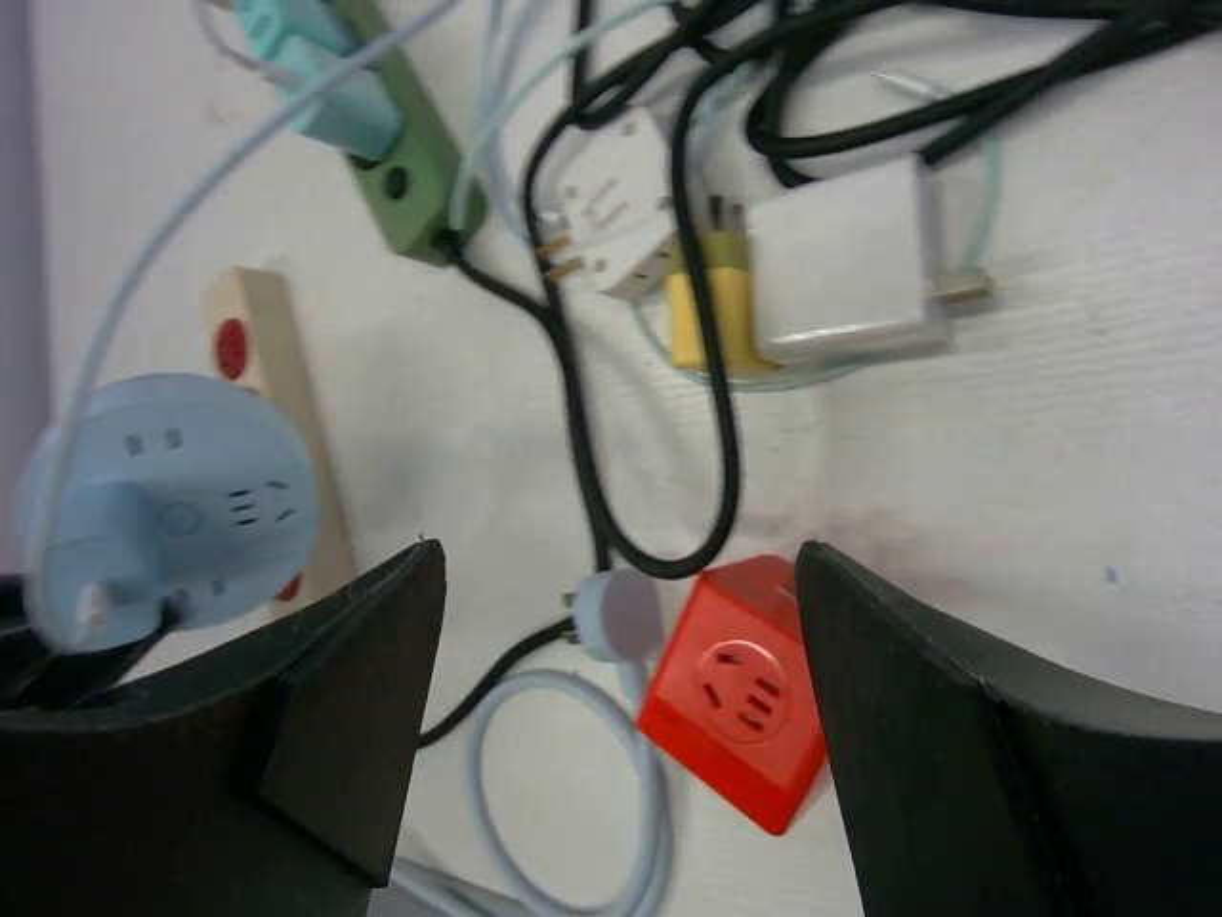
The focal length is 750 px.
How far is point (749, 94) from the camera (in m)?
0.278
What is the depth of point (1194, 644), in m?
0.209
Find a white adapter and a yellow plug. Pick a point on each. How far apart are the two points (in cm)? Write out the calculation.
White adapter: at (846, 247), depth ≈ 23.2 cm
Yellow plug: at (728, 253), depth ≈ 24.5 cm
Gap across the image ≈ 3.5 cm
Depth gap = 24.5 − 23.2 = 1.3 cm
Total distance = √(gap across the image² + depth gap²) = √(3.5² + 1.3²) = 3.7 cm
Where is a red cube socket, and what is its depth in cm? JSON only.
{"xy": [728, 707], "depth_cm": 22.7}
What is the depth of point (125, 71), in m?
0.572
